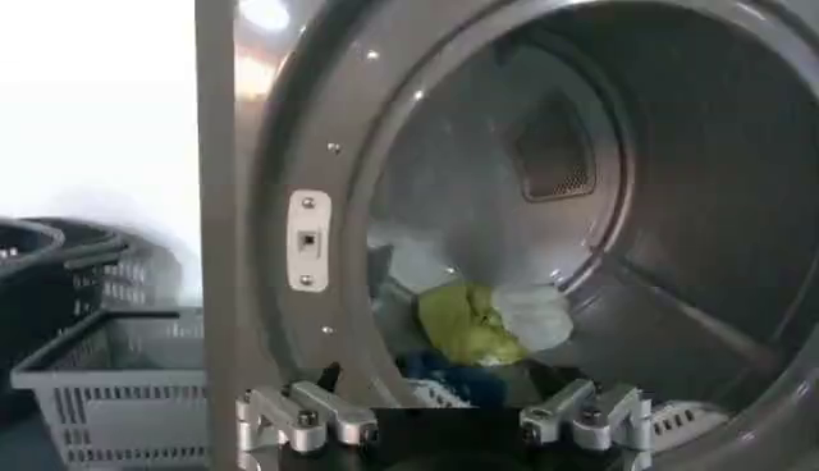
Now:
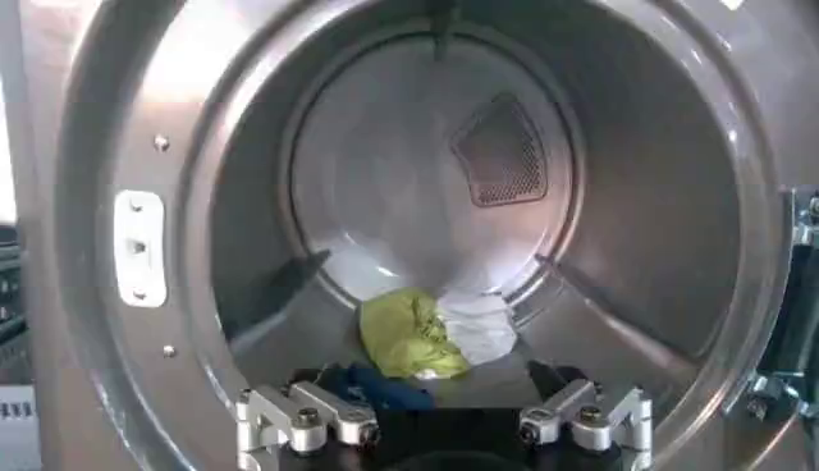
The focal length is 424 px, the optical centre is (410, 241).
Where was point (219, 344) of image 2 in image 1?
[370, 324]
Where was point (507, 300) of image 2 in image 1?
[560, 289]
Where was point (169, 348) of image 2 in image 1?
[328, 329]
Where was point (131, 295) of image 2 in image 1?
[298, 281]
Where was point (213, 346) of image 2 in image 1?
[364, 325]
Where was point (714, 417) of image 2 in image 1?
[811, 388]
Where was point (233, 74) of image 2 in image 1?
[398, 89]
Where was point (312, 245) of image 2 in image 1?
[368, 241]
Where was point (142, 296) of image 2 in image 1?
[308, 282]
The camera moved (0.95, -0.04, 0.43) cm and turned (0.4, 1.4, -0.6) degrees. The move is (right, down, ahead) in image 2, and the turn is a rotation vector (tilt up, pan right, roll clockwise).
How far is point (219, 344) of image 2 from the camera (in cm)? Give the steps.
In image 1: (370, 324)
Lens distortion: small
With the camera's turn undone = (370, 324) rotated by (-0.4, -1.4, 0.6) degrees = (359, 327)
Disparity in x = 359 - 219 = 140 px
Pixels from centre = 359 - 410 = -51 px
Depth = (focal length · move right - pixels from centre · move ahead) / disparity = (424 · 0.95 - (-51) · 0.43) / 140 = (402.8 - (-21.93)) / 140 = 424.73 / 140 = 3.0 cm
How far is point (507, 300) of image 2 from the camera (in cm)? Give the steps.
In image 1: (560, 289)
Lens distortion: small
With the camera's turn undone = (560, 289) rotated by (-0.4, -1.4, 0.6) degrees = (548, 293)
Disparity in x = 548 - 507 = 41 px
Pixels from centre = 548 - 410 = 138 px
Depth = (focal length · move right - pixels from centre · move ahead) / disparity = (424 · 0.95 - 138 · 0.43) / 41 = (402.8 - 59.34) / 41 = 343.46 / 41 = 8.4 cm
